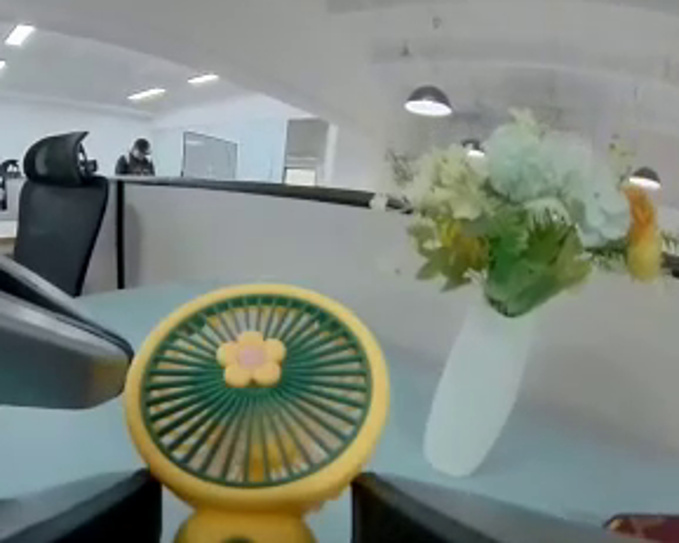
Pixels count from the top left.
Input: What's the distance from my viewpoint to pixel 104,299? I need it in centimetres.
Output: Around 62.1 centimetres.
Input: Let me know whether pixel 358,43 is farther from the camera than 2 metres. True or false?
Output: True.
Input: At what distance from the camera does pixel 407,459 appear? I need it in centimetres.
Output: Around 34.6 centimetres.
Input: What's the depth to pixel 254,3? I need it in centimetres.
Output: Around 334.8 centimetres.
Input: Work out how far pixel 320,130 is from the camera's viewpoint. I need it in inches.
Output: Around 216.7 inches.
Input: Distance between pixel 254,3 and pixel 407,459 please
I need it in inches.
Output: Around 174.6 inches.
